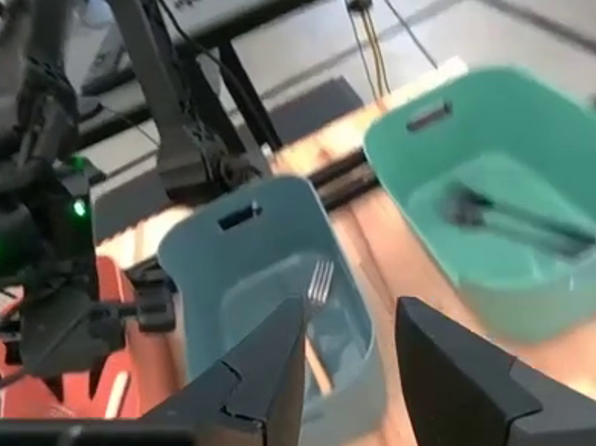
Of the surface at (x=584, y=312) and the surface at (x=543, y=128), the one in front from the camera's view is the surface at (x=584, y=312).
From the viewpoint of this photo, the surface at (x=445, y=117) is 56.4cm away.
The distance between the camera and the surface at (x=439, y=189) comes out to 59.2cm.
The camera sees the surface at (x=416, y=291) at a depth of 52.0cm.
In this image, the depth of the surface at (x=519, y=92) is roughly 52.2cm.
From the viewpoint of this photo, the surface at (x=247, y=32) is 91.4cm away.
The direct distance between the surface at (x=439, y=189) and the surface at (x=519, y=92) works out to 13.8cm.
